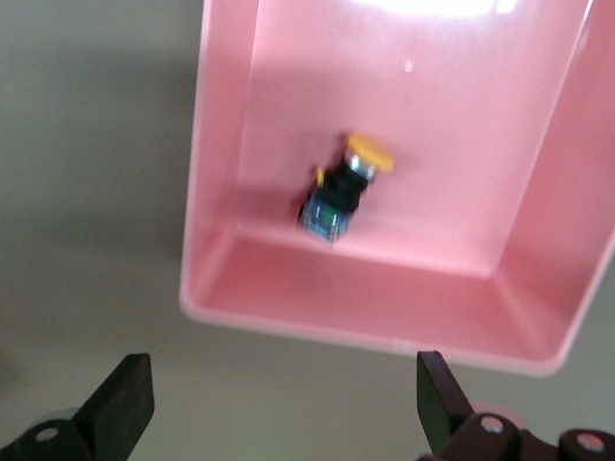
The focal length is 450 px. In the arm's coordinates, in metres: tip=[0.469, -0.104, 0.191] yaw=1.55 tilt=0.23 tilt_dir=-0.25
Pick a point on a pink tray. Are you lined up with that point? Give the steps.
Pink tray: pixel (507, 49)
Where the gripper would land: (310, 196)
Gap right in the picture: about 0.136 m
Gap up in the picture: about 0.102 m
Picture right, in the arm's axes = (cos(yaw), sin(yaw)) = (cos(1.55), sin(1.55)) = (0.021, 1.000)
Picture up, in the arm's axes = (-sin(yaw), cos(yaw)) = (-1.000, 0.021)
Move = gap right * picture right + gap up * picture up = 0.136 * (0.021, 1.000) + 0.102 * (-1.000, 0.021) = (-0.099, 0.138) m
New position = tip + move = (0.469, -0.104) + (-0.099, 0.138) = (0.370, 0.034) m
Distance to move = sqrt((-0.099)^2 + 0.138^2) = 0.170 m
Lined up (within 0.02 m)? 0.170 >= 0.02, so no
